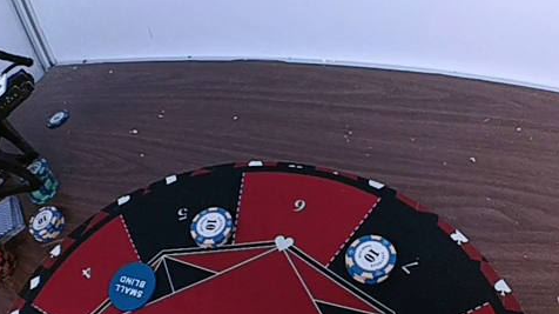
narrower than 90 millimeters, the chip at (370, 255)? Yes or no? Yes.
what depth is the blue button at (133, 285) at
Answer in mm. Tell me briefly. Roughly 314 millimeters.
Determine the distance from the chip at (370, 255) to the blue button at (133, 285). Answer in mm. Tell me briefly. About 209 millimeters apart.
From the camera, how far is the chip at (370, 255) in mm? Answer in a sentence. I'd say 318 millimeters.
